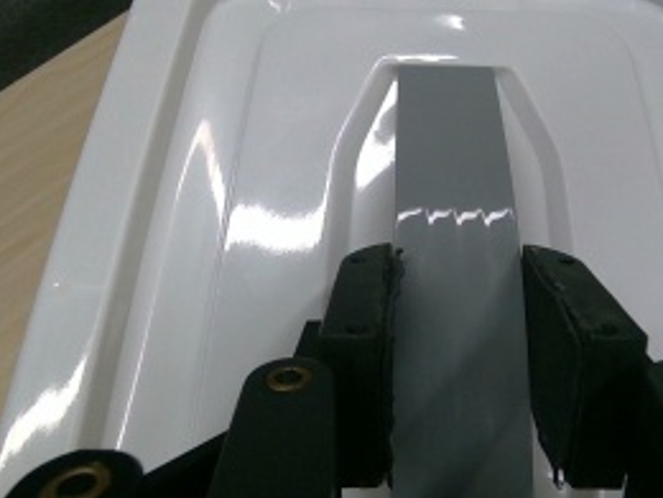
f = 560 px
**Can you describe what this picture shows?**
Two black gripper fingers are on either side of a flat grey strip, over a glossy white moulded surface with a wood-coloured surface at the left.

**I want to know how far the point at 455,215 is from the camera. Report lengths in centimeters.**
10.3 cm

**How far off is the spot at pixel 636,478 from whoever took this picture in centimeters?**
6.6 cm

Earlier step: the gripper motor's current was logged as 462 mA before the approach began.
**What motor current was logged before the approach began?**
The logged motor current was 462 mA.

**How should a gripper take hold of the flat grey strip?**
By its two long sides, gently

